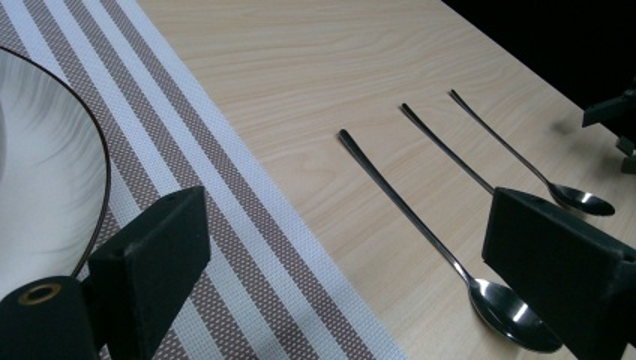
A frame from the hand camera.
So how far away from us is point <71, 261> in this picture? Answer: Around 11.6 centimetres.
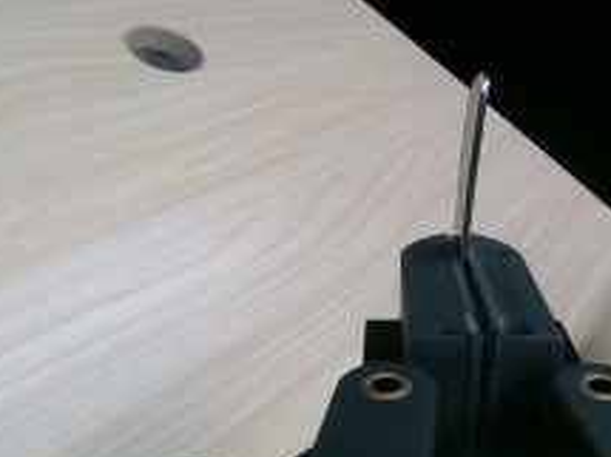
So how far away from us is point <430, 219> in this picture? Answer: Around 40.6 centimetres.
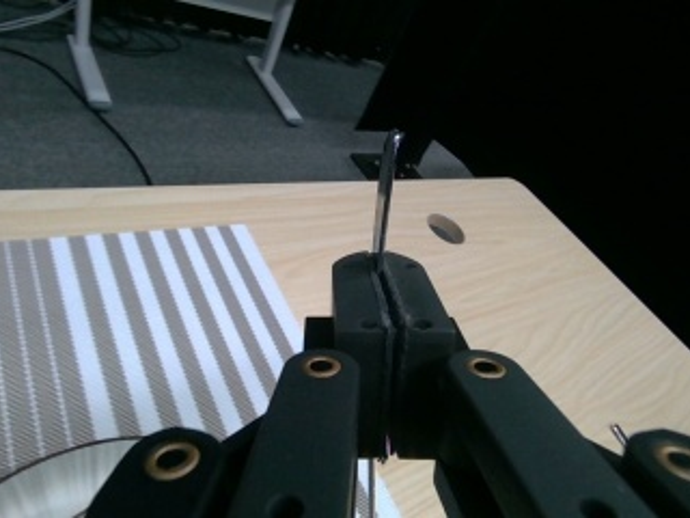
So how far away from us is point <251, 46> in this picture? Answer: Around 229.8 centimetres.
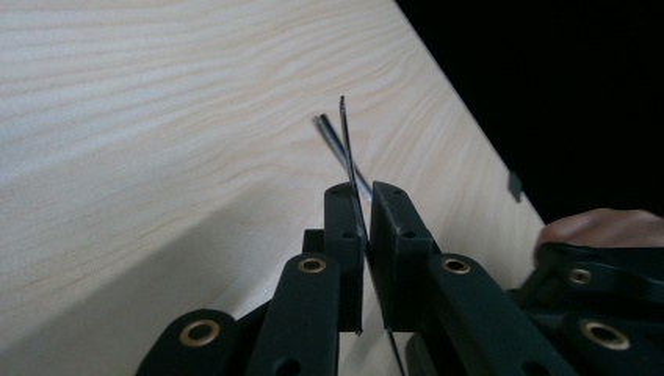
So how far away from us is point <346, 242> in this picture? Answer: Around 7.9 centimetres.
